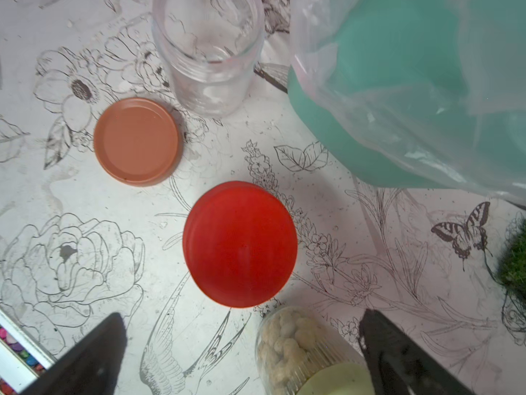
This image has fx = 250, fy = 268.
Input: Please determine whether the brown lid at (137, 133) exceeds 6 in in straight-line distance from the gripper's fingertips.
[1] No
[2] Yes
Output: 2
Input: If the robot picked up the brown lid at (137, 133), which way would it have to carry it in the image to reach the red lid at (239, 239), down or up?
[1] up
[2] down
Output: 2
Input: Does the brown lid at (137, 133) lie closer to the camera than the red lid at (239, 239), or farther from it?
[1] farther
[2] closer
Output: 1
